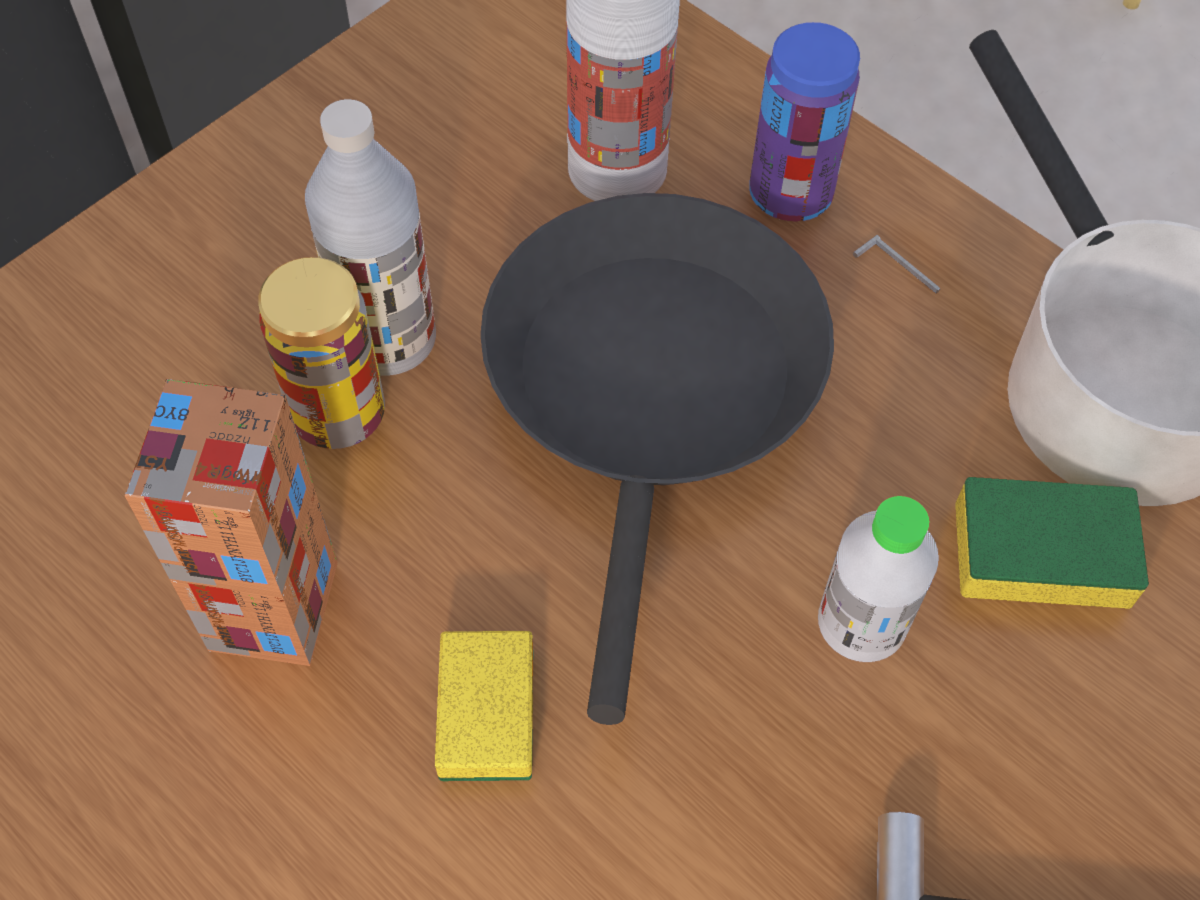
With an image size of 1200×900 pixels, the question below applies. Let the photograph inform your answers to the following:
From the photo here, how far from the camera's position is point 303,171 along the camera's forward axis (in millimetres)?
1147

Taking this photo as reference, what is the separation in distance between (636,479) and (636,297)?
179 mm

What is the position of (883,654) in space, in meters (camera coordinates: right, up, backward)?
(0.177, -0.128, -0.942)

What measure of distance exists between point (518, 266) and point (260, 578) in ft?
1.067

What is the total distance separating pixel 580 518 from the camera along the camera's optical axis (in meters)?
0.998

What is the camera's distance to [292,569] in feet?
2.846

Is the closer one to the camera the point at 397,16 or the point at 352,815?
the point at 352,815

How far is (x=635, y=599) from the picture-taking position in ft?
2.971

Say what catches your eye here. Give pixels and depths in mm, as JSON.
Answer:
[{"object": "pan", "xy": [653, 364], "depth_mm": 1056}]

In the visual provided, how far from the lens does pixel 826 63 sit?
1.011m

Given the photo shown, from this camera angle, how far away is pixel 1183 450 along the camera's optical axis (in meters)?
0.941

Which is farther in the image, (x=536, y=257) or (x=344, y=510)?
(x=536, y=257)

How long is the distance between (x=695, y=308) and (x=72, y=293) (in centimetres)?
45.0

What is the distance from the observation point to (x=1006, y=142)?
2395 millimetres

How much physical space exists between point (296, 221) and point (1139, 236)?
1.974 feet

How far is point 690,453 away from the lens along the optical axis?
1020mm

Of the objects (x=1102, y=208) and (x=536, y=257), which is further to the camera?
(x=1102, y=208)

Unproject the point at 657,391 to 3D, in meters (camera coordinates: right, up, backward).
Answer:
(0.040, 0.041, -1.045)
